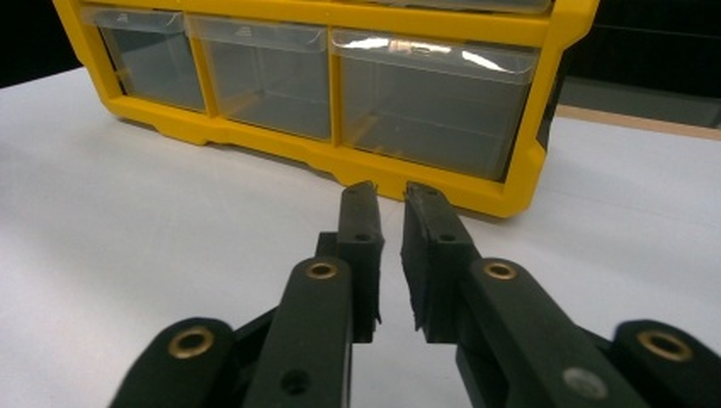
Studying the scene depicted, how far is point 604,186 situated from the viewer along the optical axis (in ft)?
0.914

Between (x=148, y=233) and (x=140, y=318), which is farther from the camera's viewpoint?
(x=148, y=233)

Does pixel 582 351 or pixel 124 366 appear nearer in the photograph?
pixel 582 351

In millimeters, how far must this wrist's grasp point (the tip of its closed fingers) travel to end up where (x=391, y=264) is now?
106

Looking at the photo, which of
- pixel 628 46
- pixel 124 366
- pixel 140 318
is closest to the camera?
pixel 124 366

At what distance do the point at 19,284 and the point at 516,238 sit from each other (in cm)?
28.4

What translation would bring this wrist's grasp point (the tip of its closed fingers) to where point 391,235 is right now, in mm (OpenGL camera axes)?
(11, -14, -121)

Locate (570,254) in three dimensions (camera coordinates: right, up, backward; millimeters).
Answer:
(126, -30, -220)

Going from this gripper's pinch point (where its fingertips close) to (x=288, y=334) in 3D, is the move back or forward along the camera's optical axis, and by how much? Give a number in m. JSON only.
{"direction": "back", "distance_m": 0.057}

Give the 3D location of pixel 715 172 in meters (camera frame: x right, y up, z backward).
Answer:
(0.286, 0.025, -0.296)

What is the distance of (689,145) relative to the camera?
33.4 cm

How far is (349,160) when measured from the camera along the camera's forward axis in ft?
0.852

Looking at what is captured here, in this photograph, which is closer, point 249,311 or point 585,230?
point 249,311

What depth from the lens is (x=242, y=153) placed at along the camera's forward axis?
12.50 inches

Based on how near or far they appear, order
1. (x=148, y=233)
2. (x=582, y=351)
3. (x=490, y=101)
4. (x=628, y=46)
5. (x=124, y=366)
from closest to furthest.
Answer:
(x=582, y=351)
(x=124, y=366)
(x=490, y=101)
(x=148, y=233)
(x=628, y=46)

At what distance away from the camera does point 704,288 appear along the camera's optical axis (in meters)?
0.201

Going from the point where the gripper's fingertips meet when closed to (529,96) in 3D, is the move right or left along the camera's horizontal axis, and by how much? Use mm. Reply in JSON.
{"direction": "right", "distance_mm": 78}

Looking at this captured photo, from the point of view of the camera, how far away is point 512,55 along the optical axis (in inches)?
7.24

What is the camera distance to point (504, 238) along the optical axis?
0.231 metres

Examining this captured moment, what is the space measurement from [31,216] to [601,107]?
64.41 inches

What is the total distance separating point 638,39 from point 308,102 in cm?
143.6

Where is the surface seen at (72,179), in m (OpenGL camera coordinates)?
(-0.221, 0.019, -0.282)

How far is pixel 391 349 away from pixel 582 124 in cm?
32.1

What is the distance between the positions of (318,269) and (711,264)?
0.257 m

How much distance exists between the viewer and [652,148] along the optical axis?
0.327m

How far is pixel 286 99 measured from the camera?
10.70 inches

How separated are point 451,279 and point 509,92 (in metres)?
0.155
